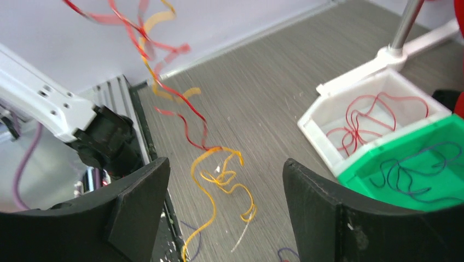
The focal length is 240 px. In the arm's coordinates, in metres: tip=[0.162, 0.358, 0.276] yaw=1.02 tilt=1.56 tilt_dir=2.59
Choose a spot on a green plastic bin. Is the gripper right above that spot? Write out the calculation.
Green plastic bin: at (425, 174)
Going straight down, the gripper lands at: (256, 255)
Gap right in the image ≈ 0.274 m
Gap up in the image ≈ 0.100 m
Image right, in the arm's axes = (cos(yaw), sin(yaw)) = (cos(1.02), sin(1.02)) = (0.523, 0.852)
Image up, in the arm's axes = (-sin(yaw), cos(yaw)) = (-0.852, 0.523)
Move = gap right × image right + gap up × image up = 0.274 × (0.523, 0.852) + 0.100 × (-0.852, 0.523) = (0.058, 0.286) m
Target = tip + move = (0.162, 0.358) + (0.058, 0.286) = (0.220, 0.644) m
Length of the move = √(0.058² + 0.286²) = 0.292 m
Lined up (within 0.02 m)? 0.292 ≥ 0.02, so no
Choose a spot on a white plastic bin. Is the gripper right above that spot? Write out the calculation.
White plastic bin: at (323, 118)
Going straight down, the gripper lands at: (256, 255)
Gap right in the image ≈ 0.142 m
Gap up in the image ≈ 0.215 m
Image right, in the arm's axes = (cos(yaw), sin(yaw)) = (cos(1.02), sin(1.02)) = (0.523, 0.852)
Image up, in the arm's axes = (-sin(yaw), cos(yaw)) = (-0.852, 0.523)
Move = gap right × image right + gap up × image up = 0.142 × (0.523, 0.852) + 0.215 × (-0.852, 0.523) = (-0.109, 0.233) m
Target = tip + move = (0.162, 0.358) + (-0.109, 0.233) = (0.053, 0.591) m
Length of the move = √((-0.109)² + 0.233²) = 0.257 m
Lined up (within 0.02 m)? 0.257 ≥ 0.02, so no
